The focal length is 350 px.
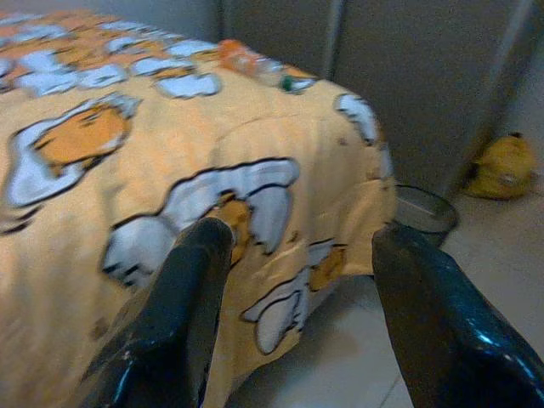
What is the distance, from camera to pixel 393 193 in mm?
896

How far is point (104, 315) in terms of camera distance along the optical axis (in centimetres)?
35.2

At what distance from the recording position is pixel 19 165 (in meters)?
0.37

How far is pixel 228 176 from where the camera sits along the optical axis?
453 mm

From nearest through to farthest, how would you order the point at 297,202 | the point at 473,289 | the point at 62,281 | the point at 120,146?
the point at 473,289, the point at 62,281, the point at 120,146, the point at 297,202

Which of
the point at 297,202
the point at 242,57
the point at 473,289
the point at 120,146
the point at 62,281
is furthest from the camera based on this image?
the point at 242,57

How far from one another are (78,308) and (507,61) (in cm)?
127.7

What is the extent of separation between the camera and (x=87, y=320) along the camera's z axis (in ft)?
1.12

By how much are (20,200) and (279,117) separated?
373 mm

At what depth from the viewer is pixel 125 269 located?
14.23 inches

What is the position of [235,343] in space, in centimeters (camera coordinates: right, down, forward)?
(-6.2, 22.3, 55.0)

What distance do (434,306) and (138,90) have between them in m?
0.60

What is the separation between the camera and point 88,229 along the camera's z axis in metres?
0.34

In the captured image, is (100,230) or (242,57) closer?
(100,230)

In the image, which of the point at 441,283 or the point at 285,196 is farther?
the point at 285,196

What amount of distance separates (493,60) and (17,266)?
129.0cm

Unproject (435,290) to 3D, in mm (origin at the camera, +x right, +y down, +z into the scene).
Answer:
(32, 17, 68)

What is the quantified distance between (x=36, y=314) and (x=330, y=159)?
0.46m

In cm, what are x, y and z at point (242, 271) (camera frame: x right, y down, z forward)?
(-4.4, 9.6, 49.2)

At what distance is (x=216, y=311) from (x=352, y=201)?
0.63 meters

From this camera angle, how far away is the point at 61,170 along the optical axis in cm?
37.3

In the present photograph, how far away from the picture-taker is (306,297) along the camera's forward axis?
635 millimetres
